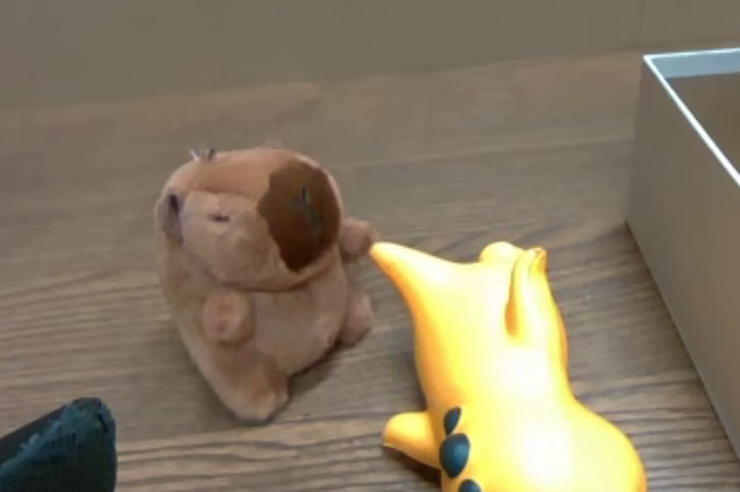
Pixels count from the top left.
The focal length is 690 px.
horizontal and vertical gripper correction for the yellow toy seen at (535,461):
24mm right; 87mm down
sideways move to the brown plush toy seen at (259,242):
74mm left
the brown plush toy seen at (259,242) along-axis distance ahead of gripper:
152mm
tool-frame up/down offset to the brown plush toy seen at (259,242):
57mm down
